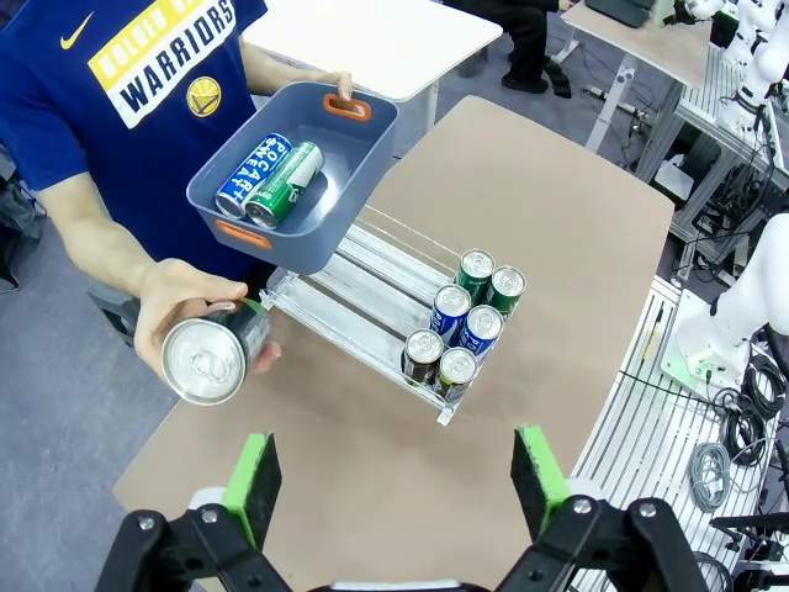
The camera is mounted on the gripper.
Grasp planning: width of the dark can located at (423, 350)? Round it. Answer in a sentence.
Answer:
From the image, the width of the dark can located at (423, 350) is estimated at 5 centimetres.
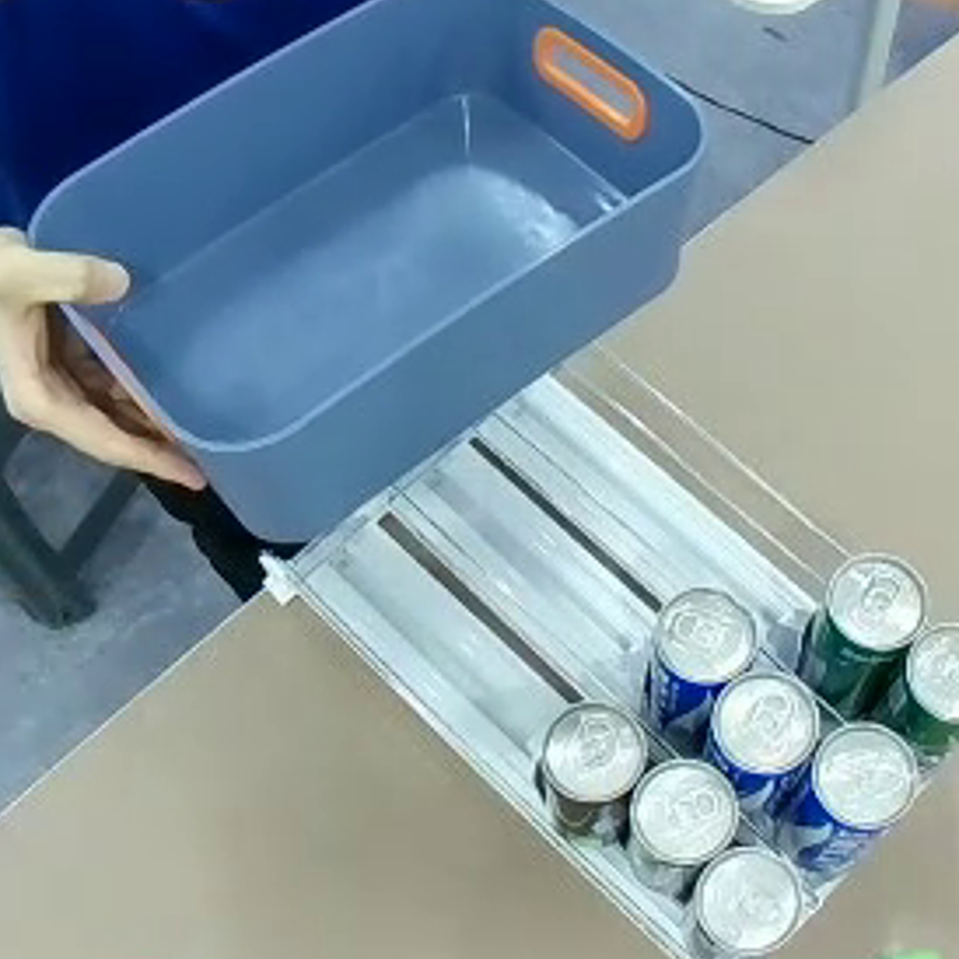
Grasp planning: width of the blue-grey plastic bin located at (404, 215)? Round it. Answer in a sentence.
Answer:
From the image, the width of the blue-grey plastic bin located at (404, 215) is estimated at 29 centimetres.
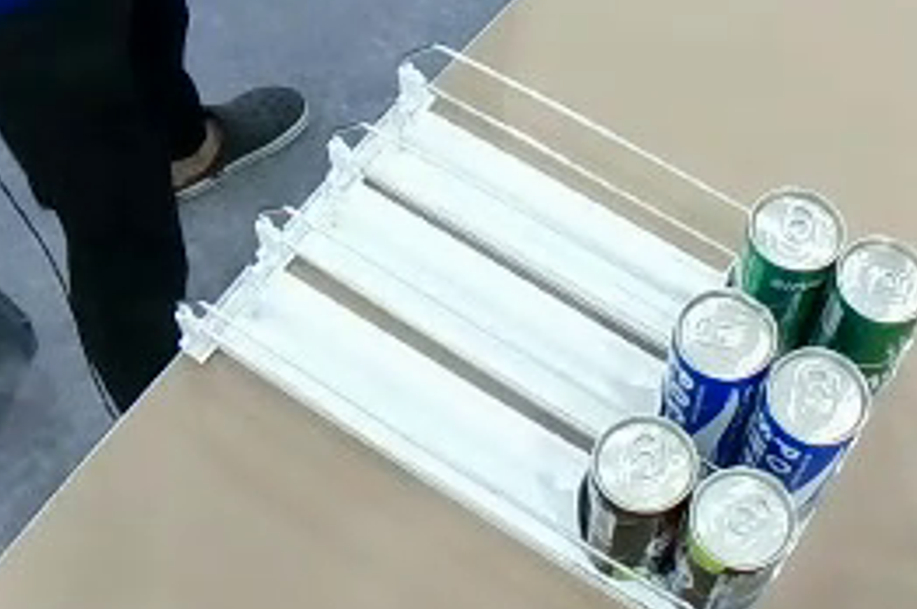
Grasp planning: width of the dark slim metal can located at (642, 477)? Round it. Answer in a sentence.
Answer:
From the image, the width of the dark slim metal can located at (642, 477) is estimated at 5 centimetres.
